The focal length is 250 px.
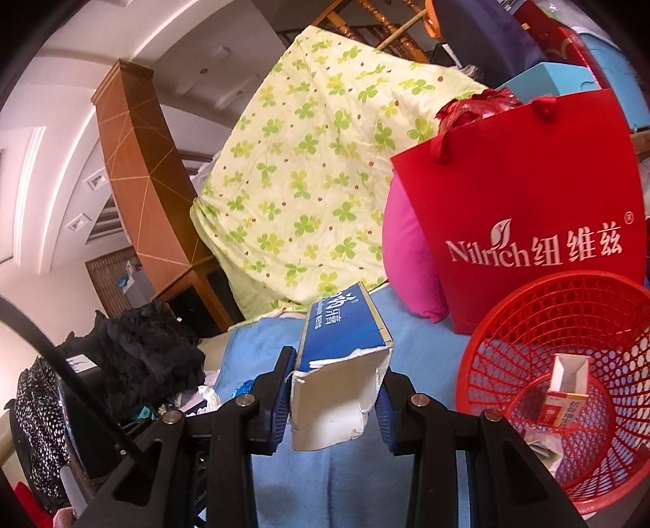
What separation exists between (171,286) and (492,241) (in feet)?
4.607

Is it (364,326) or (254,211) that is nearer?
(364,326)

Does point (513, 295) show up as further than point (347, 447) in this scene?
No

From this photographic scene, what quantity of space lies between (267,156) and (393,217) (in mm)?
836

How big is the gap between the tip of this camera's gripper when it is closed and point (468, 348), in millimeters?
146

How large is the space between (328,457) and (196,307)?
3.782 ft

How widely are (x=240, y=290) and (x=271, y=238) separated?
35.0cm

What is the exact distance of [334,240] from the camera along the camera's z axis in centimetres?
109.7

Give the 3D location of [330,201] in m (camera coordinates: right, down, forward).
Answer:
(0.005, -0.385, 1.083)

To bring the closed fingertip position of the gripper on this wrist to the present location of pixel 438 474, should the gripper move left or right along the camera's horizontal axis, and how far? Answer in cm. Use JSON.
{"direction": "right", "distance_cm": 2.5}

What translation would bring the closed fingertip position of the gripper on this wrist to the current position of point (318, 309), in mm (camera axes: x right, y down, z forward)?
(-7, -24, 11)

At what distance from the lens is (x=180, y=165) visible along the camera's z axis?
1268 mm

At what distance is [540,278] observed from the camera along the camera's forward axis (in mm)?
200

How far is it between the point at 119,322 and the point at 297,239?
2.915 ft

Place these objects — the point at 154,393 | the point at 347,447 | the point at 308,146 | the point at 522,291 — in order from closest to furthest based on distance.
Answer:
the point at 522,291, the point at 347,447, the point at 154,393, the point at 308,146

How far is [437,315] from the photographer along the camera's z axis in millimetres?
498

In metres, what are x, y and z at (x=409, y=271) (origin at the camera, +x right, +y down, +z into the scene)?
(0.172, -0.032, 0.522)

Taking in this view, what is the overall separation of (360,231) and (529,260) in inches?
34.46

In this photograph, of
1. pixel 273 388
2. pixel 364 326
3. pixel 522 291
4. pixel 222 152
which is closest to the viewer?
pixel 273 388

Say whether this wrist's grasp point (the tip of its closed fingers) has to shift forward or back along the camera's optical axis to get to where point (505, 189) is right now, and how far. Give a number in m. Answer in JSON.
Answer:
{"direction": "forward", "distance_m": 0.065}

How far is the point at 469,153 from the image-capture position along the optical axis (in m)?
0.201

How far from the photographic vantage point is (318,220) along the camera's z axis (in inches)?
43.96

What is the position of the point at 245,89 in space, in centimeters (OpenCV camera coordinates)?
(-112.7, -266.8, 245.1)

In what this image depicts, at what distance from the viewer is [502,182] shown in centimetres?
19.3

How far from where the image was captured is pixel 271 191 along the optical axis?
1130 millimetres

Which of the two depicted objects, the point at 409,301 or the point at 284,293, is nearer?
the point at 409,301

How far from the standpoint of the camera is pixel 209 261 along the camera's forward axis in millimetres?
1246
